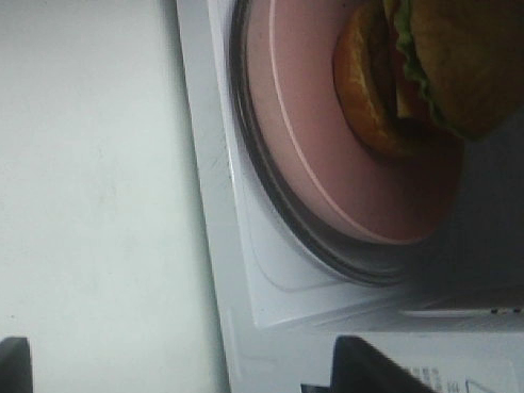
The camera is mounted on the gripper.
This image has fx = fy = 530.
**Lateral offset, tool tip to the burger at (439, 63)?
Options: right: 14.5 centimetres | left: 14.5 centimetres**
right: 14.5 centimetres

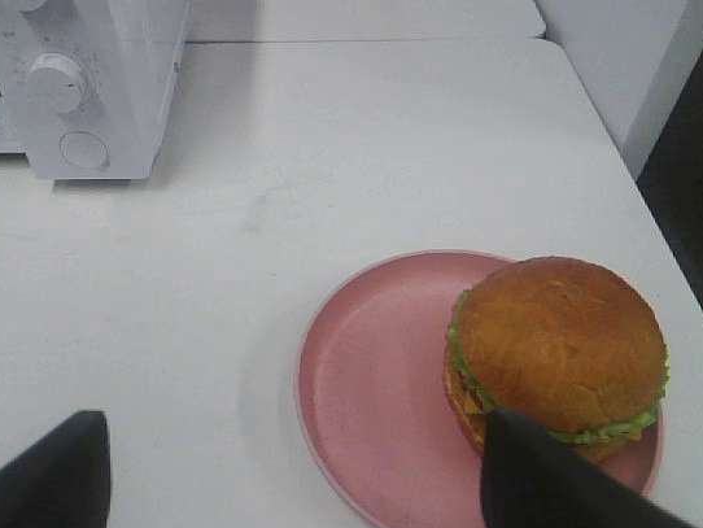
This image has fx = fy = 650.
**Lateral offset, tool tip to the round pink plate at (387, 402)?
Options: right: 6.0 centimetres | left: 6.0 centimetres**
right: 6.0 centimetres

